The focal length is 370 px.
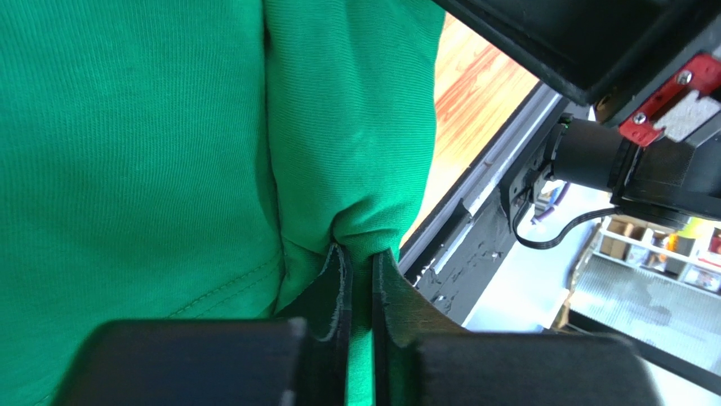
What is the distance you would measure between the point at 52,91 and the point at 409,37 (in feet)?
0.349

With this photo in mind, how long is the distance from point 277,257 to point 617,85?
0.130 m

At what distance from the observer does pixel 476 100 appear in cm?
24.7

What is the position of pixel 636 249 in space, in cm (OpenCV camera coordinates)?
(240.2, 38.0, 320.4)

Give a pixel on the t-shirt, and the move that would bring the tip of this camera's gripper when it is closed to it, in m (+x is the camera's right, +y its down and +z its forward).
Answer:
(169, 153), offset (-0.060, -0.036, -0.036)

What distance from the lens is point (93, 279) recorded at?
0.111m

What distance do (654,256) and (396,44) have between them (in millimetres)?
3907

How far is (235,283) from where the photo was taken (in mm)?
148

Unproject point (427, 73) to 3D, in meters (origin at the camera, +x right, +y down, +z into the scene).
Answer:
(0.023, -0.050, 0.136)

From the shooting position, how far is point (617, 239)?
3.319m

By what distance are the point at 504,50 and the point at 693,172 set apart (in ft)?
0.897

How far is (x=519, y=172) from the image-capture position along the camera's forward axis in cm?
32.1

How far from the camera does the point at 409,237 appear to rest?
249 mm

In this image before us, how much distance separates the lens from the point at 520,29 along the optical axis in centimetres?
9.4

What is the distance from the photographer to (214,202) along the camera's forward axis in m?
0.127

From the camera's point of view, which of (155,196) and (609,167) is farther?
(609,167)

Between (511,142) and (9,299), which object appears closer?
(9,299)

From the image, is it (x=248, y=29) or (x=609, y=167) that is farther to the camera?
(x=609, y=167)
